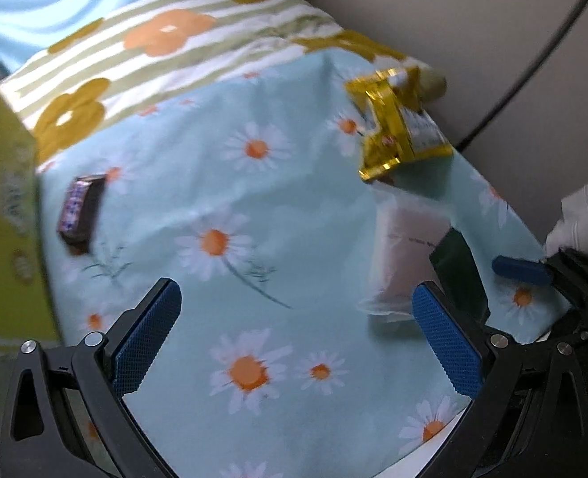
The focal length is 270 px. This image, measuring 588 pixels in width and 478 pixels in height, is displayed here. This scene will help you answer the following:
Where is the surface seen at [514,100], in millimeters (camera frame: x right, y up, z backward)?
(522, 303, -426)

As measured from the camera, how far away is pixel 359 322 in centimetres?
19.8

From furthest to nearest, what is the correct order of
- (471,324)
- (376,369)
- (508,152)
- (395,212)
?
(508,152) > (395,212) > (376,369) > (471,324)

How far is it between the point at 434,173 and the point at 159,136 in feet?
0.896

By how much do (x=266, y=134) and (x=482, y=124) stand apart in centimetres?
42.9

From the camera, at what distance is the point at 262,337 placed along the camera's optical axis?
0.189 metres

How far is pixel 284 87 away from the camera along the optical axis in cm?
27.5

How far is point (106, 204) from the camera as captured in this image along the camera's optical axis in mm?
211

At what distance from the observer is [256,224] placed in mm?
219

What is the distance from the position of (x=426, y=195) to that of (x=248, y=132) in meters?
0.180

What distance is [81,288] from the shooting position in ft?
0.602

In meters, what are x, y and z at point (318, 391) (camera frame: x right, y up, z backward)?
(0.017, -0.112, -0.178)

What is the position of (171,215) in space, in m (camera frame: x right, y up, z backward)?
(-0.103, 0.017, -0.214)

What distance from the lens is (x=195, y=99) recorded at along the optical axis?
0.874 feet

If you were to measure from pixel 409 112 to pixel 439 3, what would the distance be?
0.590 m

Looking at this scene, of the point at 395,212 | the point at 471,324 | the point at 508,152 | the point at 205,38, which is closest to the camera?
the point at 471,324

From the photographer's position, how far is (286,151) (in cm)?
24.5

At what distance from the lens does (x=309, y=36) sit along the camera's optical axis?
58.3 cm

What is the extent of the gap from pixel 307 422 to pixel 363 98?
0.294 m

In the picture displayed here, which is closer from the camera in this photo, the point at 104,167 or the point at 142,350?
the point at 142,350

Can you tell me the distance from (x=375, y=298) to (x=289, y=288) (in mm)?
63

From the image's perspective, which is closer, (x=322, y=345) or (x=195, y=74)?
(x=322, y=345)

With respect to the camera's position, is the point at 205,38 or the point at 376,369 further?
the point at 205,38
